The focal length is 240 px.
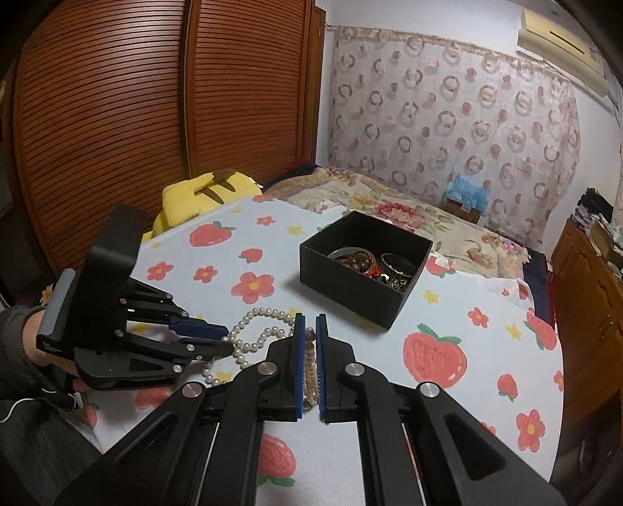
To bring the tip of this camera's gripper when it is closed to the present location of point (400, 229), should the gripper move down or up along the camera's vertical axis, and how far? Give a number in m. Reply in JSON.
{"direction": "up", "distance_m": 0.083}

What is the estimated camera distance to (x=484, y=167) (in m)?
1.46

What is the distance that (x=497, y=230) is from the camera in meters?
1.58

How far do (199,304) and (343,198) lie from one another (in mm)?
1073

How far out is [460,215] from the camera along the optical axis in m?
1.56

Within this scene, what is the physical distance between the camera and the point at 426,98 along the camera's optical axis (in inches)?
57.36

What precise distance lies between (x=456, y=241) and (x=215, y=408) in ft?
3.91

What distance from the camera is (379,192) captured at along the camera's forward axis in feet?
4.44

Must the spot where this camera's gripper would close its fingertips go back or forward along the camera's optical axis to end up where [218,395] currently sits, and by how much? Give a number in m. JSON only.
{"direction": "back", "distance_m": 0.059}

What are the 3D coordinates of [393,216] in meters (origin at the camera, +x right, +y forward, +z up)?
(0.416, 1.133, 0.231)

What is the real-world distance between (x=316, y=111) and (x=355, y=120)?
1.250 ft

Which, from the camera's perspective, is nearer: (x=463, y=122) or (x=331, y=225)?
(x=331, y=225)

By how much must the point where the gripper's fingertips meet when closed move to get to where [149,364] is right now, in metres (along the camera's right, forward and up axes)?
(-0.118, 0.005, -0.038)

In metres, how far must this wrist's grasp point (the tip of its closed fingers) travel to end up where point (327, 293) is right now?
0.16

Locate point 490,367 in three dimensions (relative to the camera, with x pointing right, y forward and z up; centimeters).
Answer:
(20.7, 19.9, -12.1)

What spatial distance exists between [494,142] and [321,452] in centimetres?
216.2

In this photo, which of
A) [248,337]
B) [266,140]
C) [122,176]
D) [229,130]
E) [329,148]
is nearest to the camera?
[248,337]

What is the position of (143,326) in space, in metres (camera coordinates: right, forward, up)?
(-0.200, 0.229, -0.077)

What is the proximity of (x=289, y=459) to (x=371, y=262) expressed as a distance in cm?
24.0

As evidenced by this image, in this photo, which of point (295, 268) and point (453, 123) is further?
point (453, 123)

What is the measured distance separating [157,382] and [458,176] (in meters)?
2.19

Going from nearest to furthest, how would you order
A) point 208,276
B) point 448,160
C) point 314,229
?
point 208,276 → point 314,229 → point 448,160

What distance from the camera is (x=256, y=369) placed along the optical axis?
0.254 feet

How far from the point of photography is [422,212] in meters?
1.18

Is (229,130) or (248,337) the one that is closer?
(248,337)

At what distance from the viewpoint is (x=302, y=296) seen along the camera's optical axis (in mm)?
289

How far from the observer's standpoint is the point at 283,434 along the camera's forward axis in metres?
0.16
